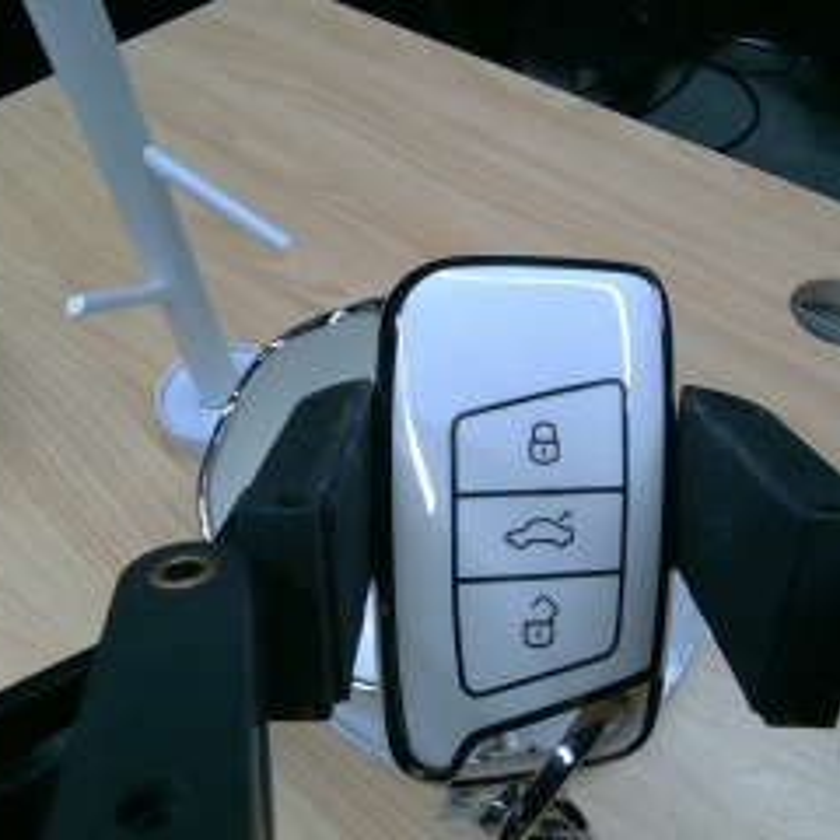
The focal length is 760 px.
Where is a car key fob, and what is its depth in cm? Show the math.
Location: (523, 341)
Endpoints: (523, 260), (523, 729)
Size in pixels = 729 - 260 = 469 px
Real size: about 6.2 cm
Distance = focal length * real size / size in pixels = 760 * 6.2 / 469 = 10.0 cm
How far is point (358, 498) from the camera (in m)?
0.089
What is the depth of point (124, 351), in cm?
38.2
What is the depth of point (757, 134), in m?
1.549
